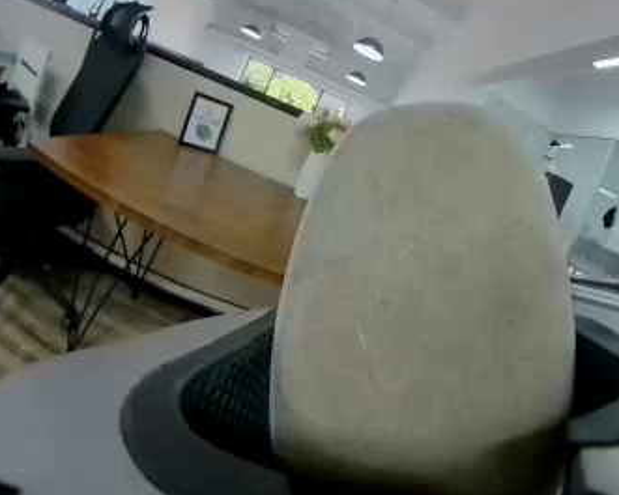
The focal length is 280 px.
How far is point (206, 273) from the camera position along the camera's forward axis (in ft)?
3.990

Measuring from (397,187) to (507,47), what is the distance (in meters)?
3.019

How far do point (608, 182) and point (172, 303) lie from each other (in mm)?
4115

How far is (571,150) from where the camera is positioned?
2.551m

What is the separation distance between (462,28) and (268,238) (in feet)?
14.407

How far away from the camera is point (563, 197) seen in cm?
112.6

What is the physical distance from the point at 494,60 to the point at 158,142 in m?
2.939

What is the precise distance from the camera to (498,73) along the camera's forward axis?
2.019m

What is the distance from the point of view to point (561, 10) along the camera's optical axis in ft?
3.233

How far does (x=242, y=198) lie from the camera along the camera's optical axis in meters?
0.843

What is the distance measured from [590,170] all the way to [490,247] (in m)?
4.088

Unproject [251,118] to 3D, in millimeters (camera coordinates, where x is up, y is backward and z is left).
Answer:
(484, -1067, 249)

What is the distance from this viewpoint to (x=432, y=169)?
0.082 m

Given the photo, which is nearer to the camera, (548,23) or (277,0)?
(548,23)

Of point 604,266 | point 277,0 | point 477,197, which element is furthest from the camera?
point 277,0

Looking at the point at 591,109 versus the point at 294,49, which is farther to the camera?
the point at 294,49

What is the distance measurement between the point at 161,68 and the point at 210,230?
86.1cm

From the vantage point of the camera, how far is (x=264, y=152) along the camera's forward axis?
1104 mm

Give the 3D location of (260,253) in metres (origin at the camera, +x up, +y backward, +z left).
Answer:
(-0.013, -0.625, 0.101)

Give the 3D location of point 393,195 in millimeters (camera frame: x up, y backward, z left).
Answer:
(16, -86, -26)

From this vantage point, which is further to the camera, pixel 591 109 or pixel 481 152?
pixel 591 109

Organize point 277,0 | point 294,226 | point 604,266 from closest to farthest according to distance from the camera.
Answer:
point 294,226, point 604,266, point 277,0

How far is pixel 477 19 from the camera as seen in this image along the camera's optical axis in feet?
7.976
